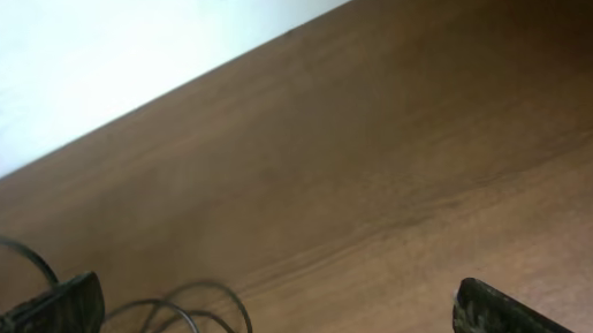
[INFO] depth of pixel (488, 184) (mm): 462
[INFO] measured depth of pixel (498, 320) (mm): 79
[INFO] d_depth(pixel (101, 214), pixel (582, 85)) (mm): 92
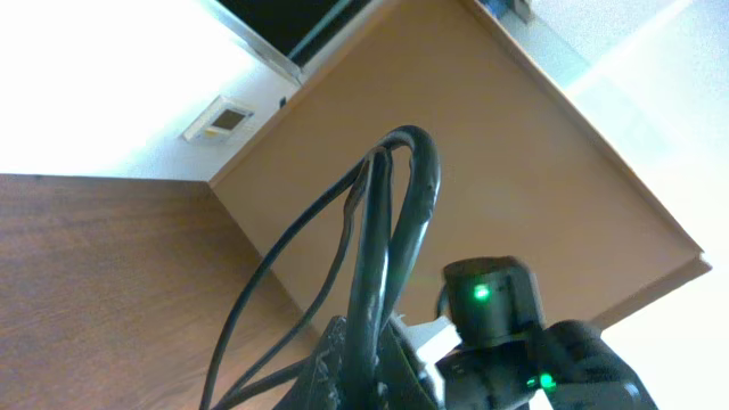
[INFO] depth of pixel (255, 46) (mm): 743
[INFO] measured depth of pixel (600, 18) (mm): 1643
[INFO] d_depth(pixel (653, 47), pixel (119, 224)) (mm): 954
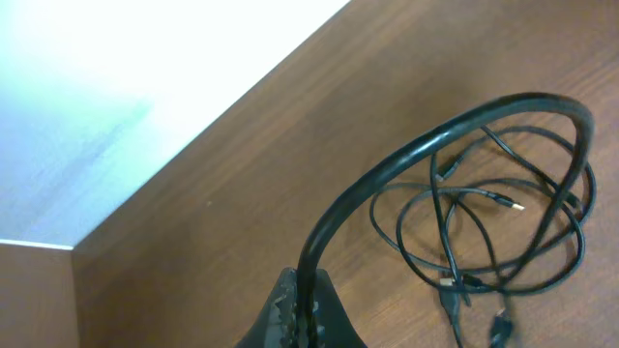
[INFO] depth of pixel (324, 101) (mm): 568
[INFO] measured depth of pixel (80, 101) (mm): 514
